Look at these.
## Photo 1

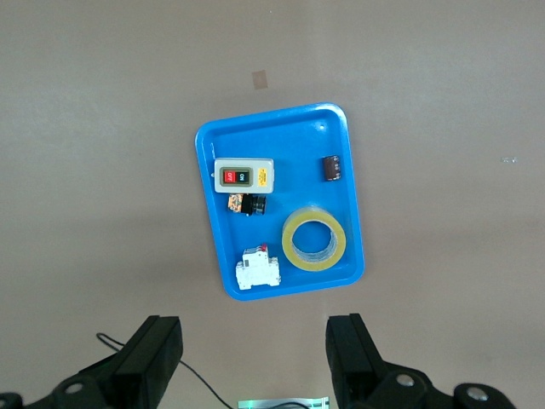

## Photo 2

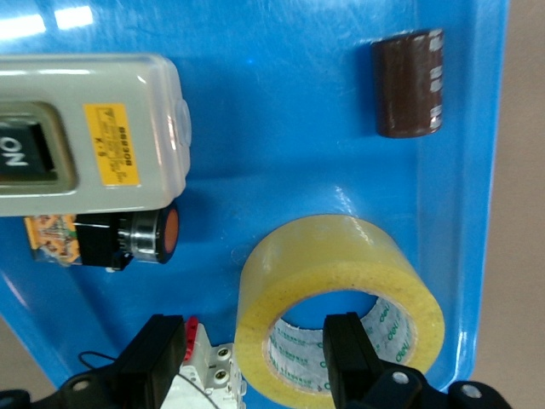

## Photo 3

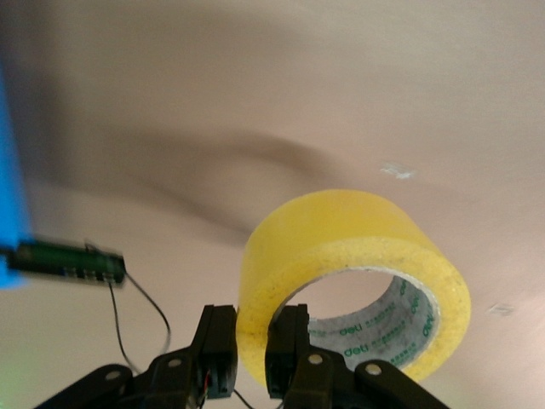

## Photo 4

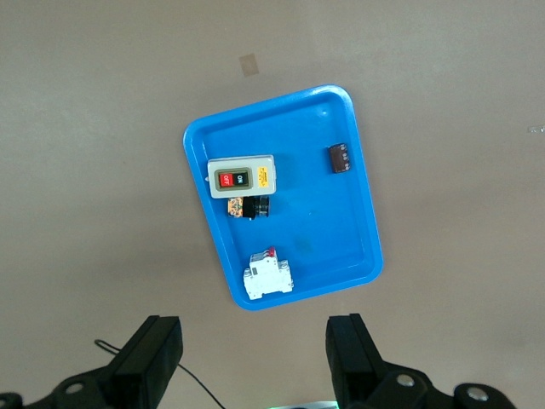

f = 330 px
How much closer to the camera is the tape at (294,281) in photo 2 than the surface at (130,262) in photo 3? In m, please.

0.173 meters

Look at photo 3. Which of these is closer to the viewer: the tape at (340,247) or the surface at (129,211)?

The tape at (340,247)

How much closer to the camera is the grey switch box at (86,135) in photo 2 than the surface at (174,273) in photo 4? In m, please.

0.469 meters

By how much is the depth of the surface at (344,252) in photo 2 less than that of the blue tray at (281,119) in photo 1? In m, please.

0.415 meters

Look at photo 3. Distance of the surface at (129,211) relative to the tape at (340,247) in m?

0.225 meters

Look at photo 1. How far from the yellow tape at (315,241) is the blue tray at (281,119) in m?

0.235 meters

